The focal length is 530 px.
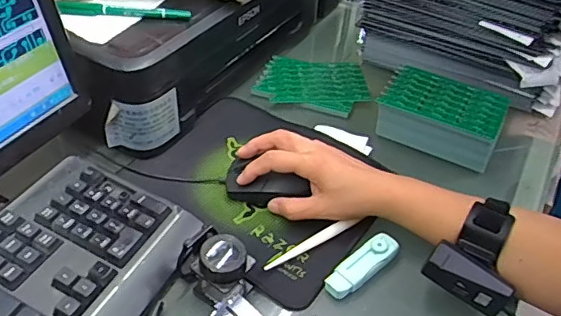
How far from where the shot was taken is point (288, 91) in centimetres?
66.6

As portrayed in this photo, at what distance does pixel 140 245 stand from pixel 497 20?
460 millimetres

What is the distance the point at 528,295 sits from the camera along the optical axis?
45.0 cm

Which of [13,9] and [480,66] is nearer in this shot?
[13,9]

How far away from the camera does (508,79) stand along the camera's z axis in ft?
2.082

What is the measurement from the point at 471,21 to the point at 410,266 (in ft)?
1.029

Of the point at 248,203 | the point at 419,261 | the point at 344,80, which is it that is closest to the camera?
the point at 419,261

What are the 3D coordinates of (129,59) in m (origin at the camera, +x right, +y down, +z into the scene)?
(-0.145, -0.095, 0.511)

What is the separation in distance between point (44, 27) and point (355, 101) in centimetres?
35.5

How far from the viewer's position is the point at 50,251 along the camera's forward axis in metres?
0.445

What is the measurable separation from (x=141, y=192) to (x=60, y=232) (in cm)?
8.2

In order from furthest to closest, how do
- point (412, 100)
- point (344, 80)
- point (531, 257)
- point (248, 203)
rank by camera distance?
point (344, 80) > point (412, 100) > point (248, 203) > point (531, 257)

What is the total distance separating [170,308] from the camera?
453 millimetres

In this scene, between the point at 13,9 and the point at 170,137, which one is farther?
the point at 170,137

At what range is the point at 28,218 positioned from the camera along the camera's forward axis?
1.523ft

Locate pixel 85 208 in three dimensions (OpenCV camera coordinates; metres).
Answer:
(-0.175, 0.046, 0.477)

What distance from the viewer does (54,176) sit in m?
0.507

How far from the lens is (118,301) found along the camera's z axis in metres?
0.426

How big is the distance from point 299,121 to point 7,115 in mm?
312

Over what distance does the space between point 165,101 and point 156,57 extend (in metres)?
0.051

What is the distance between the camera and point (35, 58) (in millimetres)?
470

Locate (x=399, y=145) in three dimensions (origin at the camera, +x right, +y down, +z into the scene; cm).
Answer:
(13.8, -1.4, 61.6)

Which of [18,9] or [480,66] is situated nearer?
[18,9]
